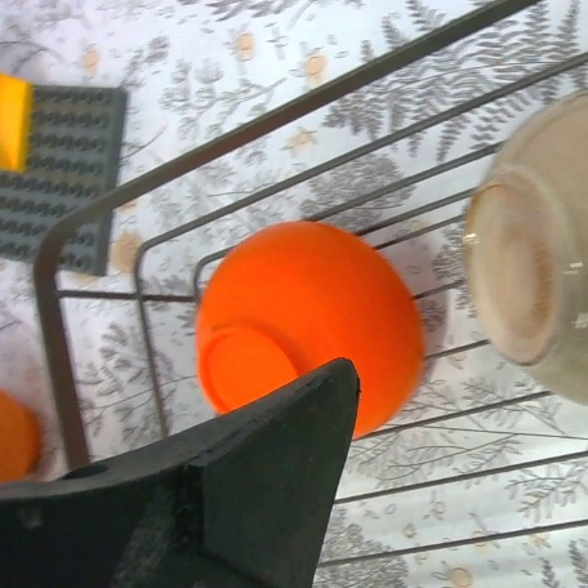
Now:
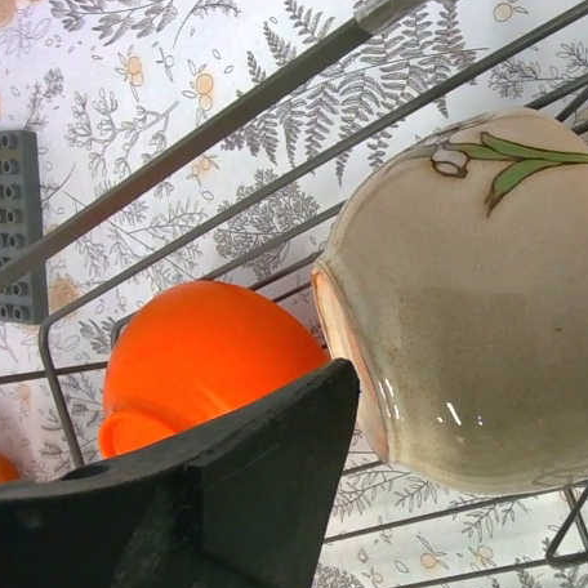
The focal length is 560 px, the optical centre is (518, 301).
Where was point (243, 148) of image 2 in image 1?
[344, 127]
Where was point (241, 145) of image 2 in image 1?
[343, 124]
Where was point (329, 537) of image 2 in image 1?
[373, 512]
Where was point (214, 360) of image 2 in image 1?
[328, 305]
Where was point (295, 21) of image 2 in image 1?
[416, 18]
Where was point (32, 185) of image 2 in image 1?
[117, 141]
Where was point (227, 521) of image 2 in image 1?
on the gripper
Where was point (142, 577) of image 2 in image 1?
on the gripper
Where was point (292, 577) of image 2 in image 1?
on the gripper
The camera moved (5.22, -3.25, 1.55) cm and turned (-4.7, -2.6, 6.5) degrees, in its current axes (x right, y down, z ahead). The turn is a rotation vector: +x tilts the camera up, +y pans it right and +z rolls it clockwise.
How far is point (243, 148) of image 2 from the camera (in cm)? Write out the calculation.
In image 1: (344, 127)
Lens distortion: small
With the camera's turn undone = (344, 127) rotated by (4.7, 2.6, -6.5) degrees = (346, 98)
Shift in x = 346 − 243 = 103 px
Pixels from centre = 346 − 518 = -172 px
Depth = (focal length × move right − pixels from centre × move ahead) ÷ shift = (560 × 5.22 − (-172) × 1.55) ÷ 103 = (2923.2 − (-266.6)) ÷ 103 = 3189.8 ÷ 103 = 31.0 cm
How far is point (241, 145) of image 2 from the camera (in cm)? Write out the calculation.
In image 1: (343, 124)
Lens distortion: small
With the camera's turn undone = (343, 124) rotated by (4.7, 2.6, -6.5) degrees = (344, 95)
Shift in x = 344 − 241 = 103 px
Pixels from centre = 344 − 518 = -174 px
Depth = (focal length × move right − pixels from centre × move ahead) ÷ shift = (560 × 5.22 − (-174) × 1.55) ÷ 103 = (2923.2 − (-269.7)) ÷ 103 = 3192.9 ÷ 103 = 31.0 cm
